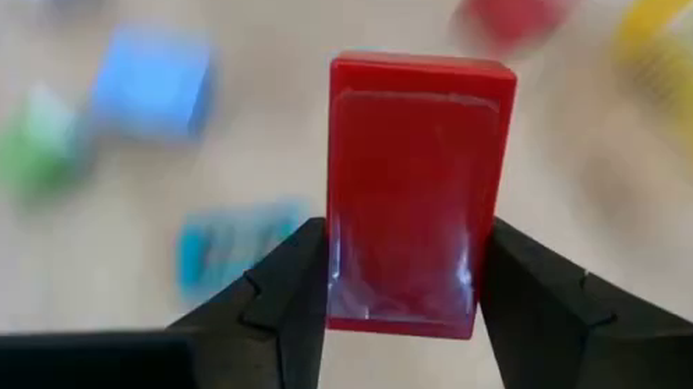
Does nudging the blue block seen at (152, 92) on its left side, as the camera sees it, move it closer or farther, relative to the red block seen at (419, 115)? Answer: closer
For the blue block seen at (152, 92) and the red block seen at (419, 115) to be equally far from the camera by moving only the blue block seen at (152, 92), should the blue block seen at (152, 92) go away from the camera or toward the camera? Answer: toward the camera
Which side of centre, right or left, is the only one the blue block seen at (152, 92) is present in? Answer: left
